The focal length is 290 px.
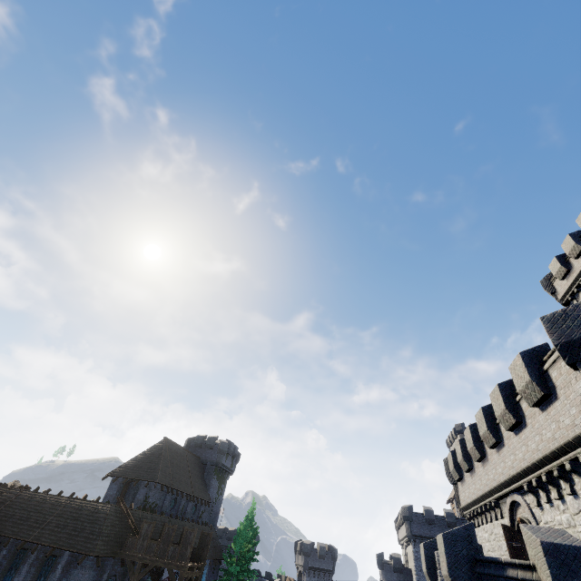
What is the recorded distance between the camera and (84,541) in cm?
2322

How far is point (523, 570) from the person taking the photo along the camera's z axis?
9555mm

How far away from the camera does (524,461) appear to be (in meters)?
13.1

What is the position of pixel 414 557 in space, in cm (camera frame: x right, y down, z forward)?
(1825, 3937, 4278)

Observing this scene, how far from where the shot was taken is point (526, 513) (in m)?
14.0

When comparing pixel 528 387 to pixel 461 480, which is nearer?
pixel 528 387

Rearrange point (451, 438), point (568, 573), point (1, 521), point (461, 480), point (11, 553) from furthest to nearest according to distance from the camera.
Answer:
1. point (451, 438)
2. point (1, 521)
3. point (11, 553)
4. point (461, 480)
5. point (568, 573)

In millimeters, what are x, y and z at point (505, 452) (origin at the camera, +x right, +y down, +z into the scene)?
(10999, 8302, 14883)

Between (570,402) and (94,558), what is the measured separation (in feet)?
108

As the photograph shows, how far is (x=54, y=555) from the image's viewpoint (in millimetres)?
22812

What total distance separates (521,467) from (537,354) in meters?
5.65

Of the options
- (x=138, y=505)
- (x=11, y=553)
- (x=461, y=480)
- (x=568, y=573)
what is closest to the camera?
(x=568, y=573)

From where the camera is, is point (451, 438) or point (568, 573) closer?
point (568, 573)

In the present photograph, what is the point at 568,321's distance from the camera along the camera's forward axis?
970cm

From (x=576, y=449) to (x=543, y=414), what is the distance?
5.54 ft

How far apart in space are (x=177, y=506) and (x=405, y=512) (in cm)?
3452

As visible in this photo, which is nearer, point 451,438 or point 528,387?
point 528,387

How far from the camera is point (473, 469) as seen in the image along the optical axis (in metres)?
19.5

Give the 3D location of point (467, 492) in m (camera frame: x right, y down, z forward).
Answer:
(12.73, 14.56, 20.94)

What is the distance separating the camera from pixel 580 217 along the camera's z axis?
22953 millimetres

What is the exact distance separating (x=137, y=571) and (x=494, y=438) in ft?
91.6

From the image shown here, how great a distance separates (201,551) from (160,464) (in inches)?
522

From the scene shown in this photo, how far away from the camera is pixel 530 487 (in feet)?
42.8
